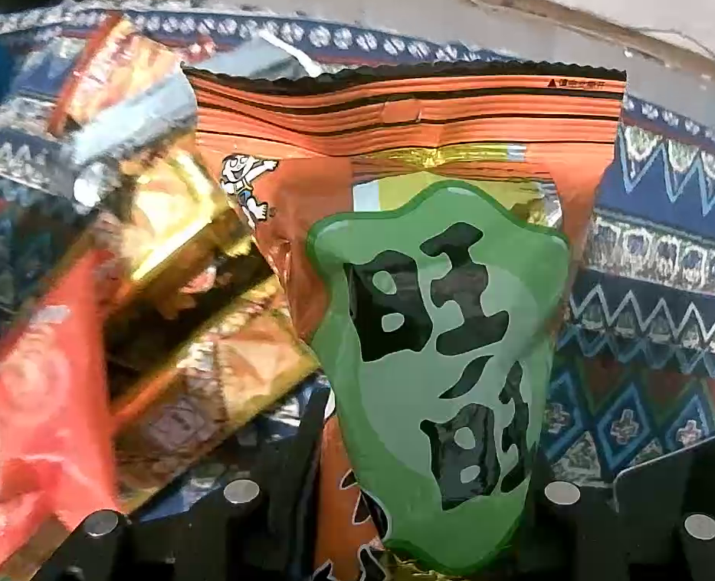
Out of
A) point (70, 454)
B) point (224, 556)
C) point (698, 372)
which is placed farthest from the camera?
point (698, 372)

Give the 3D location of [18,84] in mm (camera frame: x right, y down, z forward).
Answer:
(-255, -148, 258)

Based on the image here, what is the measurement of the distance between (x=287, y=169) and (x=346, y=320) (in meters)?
0.031

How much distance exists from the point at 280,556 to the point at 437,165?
0.234 ft

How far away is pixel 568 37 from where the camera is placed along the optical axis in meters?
0.676

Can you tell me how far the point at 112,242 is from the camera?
0.173 meters

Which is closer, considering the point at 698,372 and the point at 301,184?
the point at 301,184

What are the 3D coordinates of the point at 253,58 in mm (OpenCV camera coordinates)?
(-53, -113, 210)

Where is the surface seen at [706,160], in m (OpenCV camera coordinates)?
(0.180, -0.069, 0.191)

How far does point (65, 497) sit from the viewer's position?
0.114 metres

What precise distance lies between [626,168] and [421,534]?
20.7 centimetres

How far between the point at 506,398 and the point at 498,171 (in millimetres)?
39

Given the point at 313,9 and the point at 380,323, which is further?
the point at 313,9

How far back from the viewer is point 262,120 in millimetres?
83

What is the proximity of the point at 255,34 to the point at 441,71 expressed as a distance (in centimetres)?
20.4

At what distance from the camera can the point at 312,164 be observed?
8.3 centimetres

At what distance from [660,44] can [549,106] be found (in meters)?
0.849

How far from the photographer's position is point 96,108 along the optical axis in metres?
0.205

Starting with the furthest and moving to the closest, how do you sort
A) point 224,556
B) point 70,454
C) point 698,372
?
point 698,372 > point 70,454 > point 224,556

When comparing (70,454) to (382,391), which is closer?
(382,391)

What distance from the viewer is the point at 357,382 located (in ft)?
0.234

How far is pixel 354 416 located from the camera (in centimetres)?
7.1

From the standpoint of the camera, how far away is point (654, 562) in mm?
57
